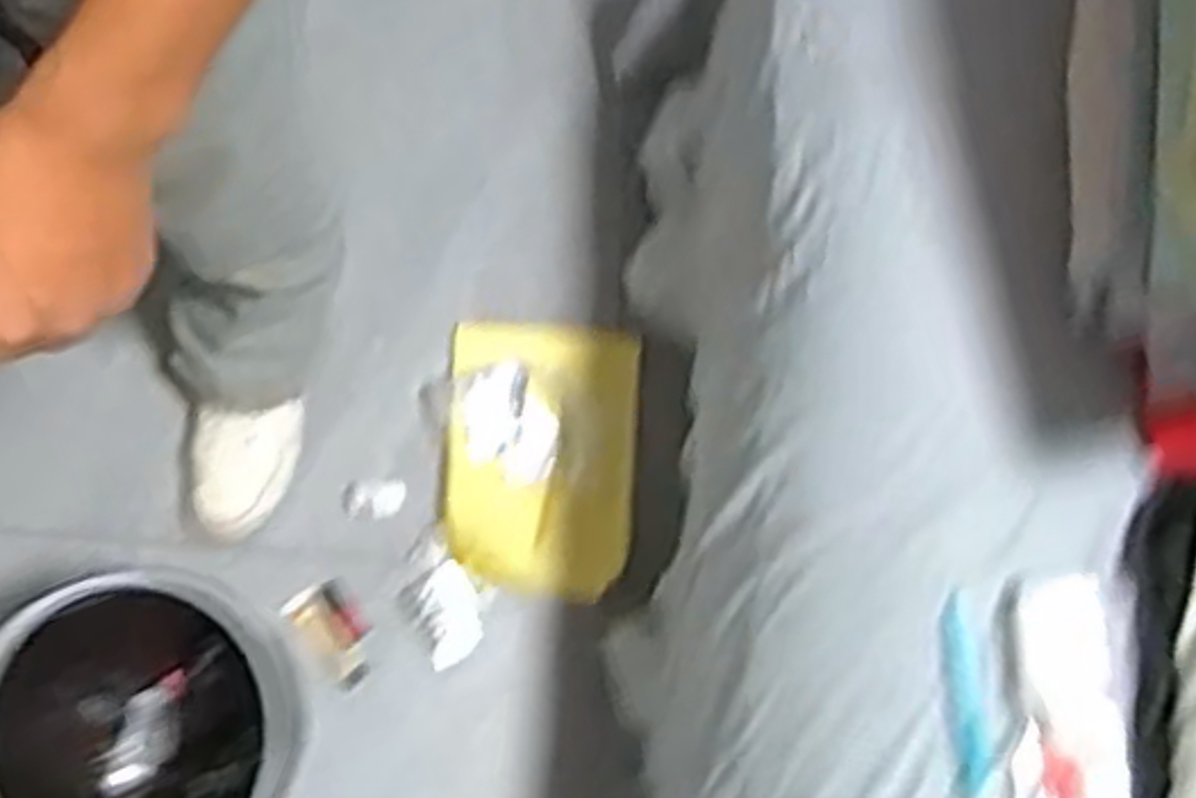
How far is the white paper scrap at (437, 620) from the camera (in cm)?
125.0
